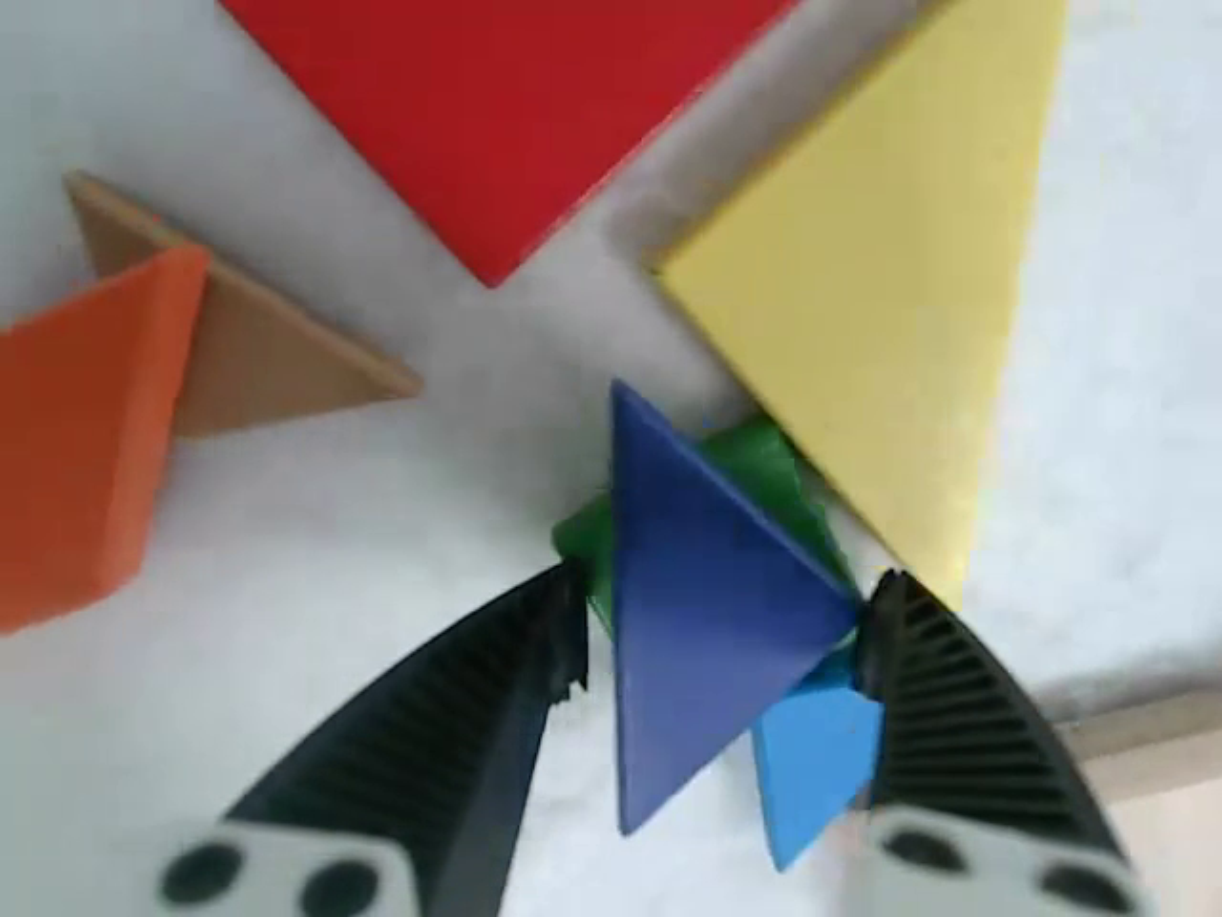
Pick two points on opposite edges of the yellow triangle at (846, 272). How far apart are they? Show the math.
True size: about 4.4 cm
Opposite edges: (683, 243), (1012, 303)
Apparent size = sqrt((1012 - 683)^2 + (303 - 243)^2) = 334 px
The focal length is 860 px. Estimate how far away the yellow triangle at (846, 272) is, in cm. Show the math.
Distance = focal length * true size / apparent size = 860 * 4.4 / 334 = 11.3 cm
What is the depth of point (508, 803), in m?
0.100
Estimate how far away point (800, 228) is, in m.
0.108
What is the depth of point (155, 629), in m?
0.126
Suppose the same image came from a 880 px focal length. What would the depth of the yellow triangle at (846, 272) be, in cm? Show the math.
Distance = focal length * true size / apparent size = 880 * 4.4 / 334 = 11.6 cm
